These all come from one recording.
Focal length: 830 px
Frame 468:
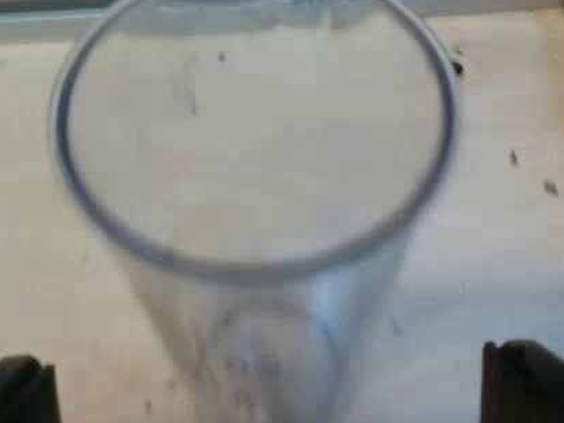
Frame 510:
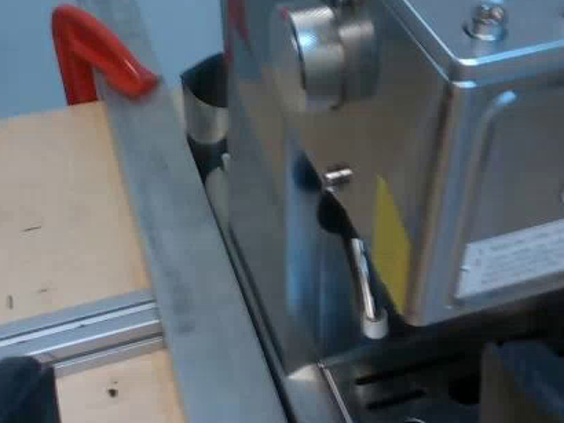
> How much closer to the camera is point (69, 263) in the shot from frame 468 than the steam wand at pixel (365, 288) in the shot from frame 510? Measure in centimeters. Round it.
19 cm.
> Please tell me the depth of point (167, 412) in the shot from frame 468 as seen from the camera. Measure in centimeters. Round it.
20 cm.
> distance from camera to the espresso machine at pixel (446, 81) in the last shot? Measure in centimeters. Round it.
20 cm.
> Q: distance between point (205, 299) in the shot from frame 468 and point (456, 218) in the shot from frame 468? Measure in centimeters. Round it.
7 cm.
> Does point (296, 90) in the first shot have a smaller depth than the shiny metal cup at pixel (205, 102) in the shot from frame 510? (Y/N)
Y.
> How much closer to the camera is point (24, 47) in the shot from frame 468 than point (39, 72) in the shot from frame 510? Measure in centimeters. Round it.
92 cm.
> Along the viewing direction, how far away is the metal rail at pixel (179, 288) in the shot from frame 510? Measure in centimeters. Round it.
50 cm.
